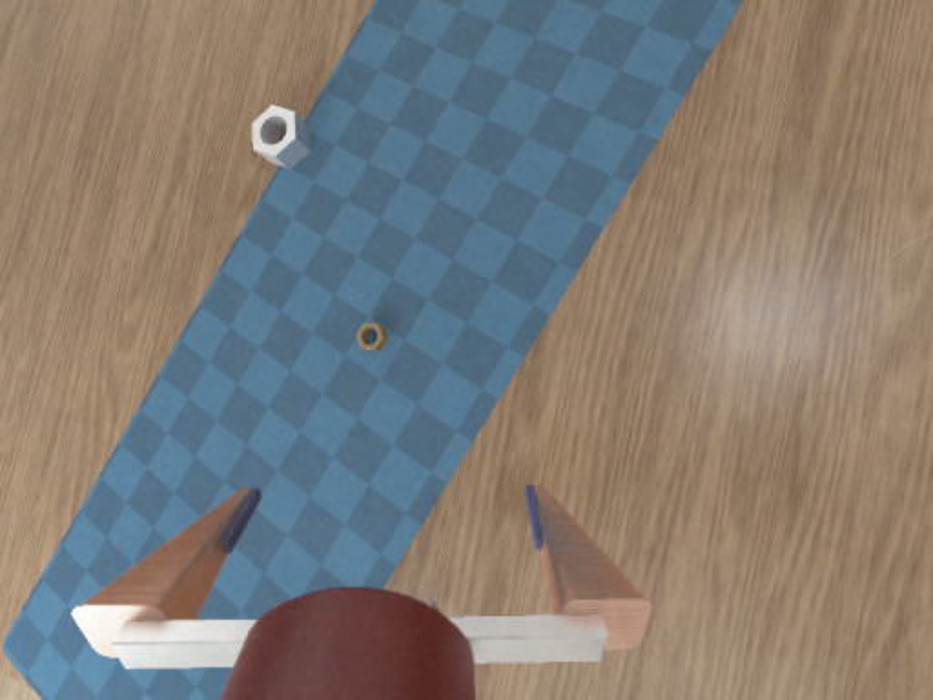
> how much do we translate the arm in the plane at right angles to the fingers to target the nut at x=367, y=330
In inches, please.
1.3 left / 0.3 up
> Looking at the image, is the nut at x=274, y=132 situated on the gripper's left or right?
left
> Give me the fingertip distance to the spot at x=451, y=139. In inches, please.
8.6
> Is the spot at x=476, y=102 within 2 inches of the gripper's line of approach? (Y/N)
N
